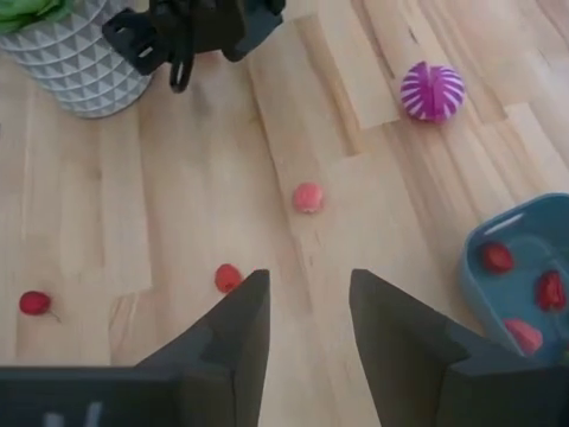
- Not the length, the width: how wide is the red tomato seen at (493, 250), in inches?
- Around 0.9 in, I'd say.
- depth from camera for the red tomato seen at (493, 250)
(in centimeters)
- I'd say 30.5 cm.
